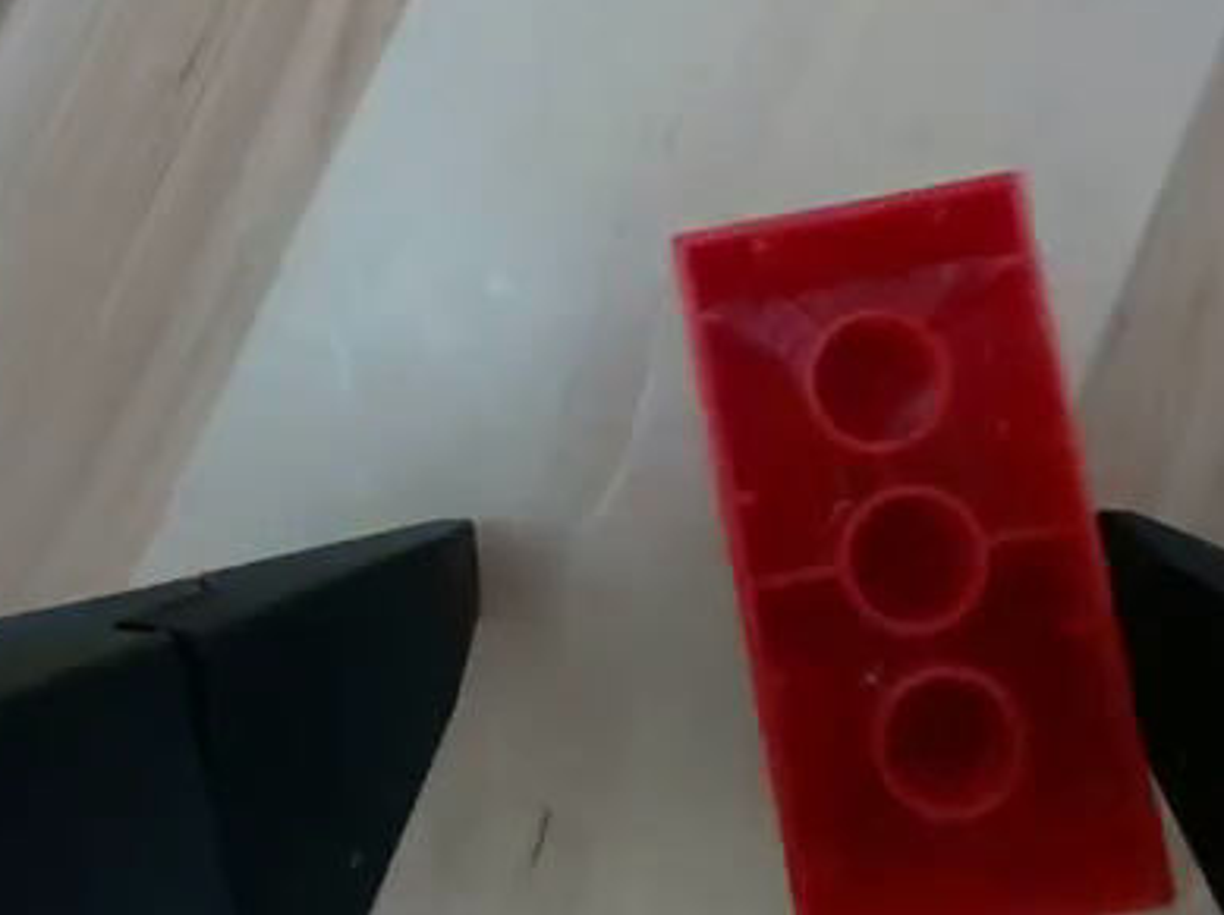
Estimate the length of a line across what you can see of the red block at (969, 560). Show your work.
True size ≈ 2.9 cm
Opposite edges: (740, 605), (1096, 536)
Apparent size = √((1096 - 740)² + (605 - 536)²) = 363 px
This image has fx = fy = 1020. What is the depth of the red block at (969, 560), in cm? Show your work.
Distance = focal length · true size / apparent size = 1020 · 2.9 / 363 = 8.1 cm
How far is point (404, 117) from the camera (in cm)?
10.9
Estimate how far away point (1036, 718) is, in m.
0.082
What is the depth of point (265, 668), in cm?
6.8
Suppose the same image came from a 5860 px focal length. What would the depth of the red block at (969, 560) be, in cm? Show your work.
Distance = focal length · true size / apparent size = 5860 · 2.9 / 363 = 46.8 cm
